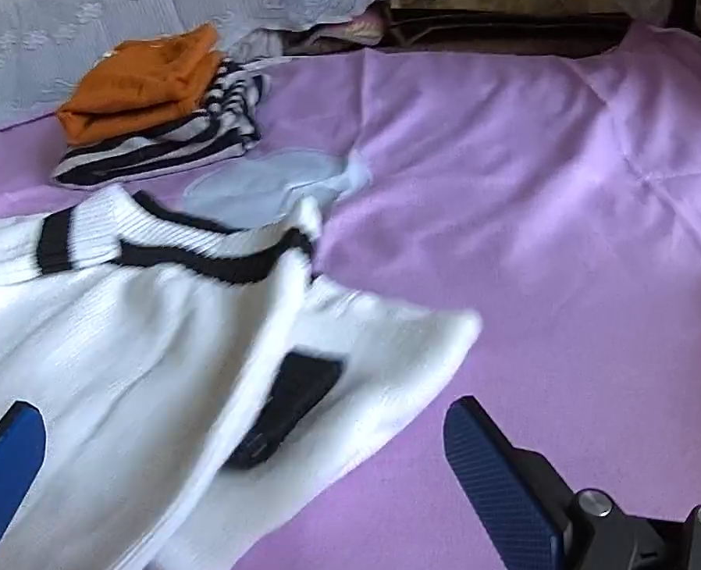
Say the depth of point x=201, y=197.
around 36.2 cm
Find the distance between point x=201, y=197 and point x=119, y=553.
around 29.8 cm
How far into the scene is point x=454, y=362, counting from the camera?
around 19.3 cm
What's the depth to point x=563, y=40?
around 67.0 cm
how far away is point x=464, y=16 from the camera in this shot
around 65.6 cm
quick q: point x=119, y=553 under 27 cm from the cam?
yes
